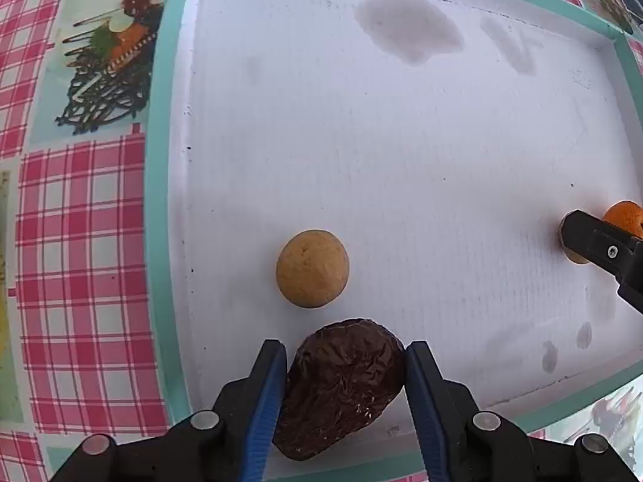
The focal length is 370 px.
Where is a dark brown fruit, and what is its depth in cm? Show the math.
Pixel: (346, 371)
Edges: (296, 352), (368, 424)
Apparent span = √((368 - 296)² + (424 - 352)²) = 102 px
Actual span ≈ 3.2 cm
Distance = focal length · actual span / apparent span = 370 · 3.2 / 102 = 11.6 cm
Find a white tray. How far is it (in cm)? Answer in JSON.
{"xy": [443, 143], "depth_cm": 16.2}
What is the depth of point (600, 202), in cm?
18.7
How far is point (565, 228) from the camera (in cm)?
15.4
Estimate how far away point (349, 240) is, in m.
0.147
